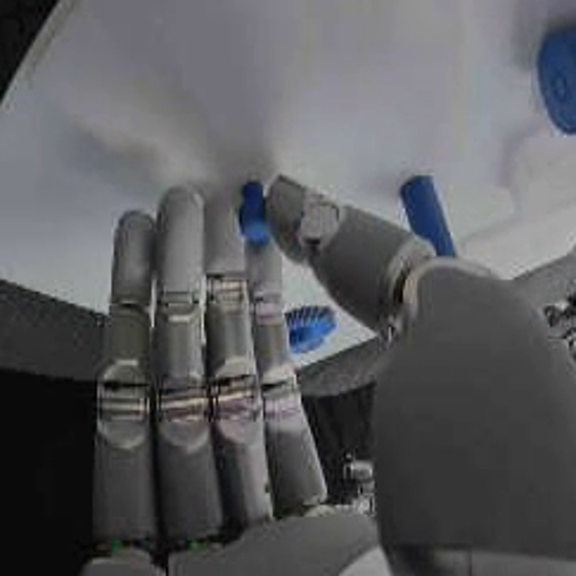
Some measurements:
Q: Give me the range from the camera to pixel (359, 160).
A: 13.0 cm
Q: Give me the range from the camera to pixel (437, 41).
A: 8.9 cm
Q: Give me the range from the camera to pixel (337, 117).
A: 11.1 cm
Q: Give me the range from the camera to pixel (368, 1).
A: 7.7 cm
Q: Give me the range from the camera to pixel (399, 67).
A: 9.6 cm
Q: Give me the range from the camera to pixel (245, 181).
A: 12.7 cm
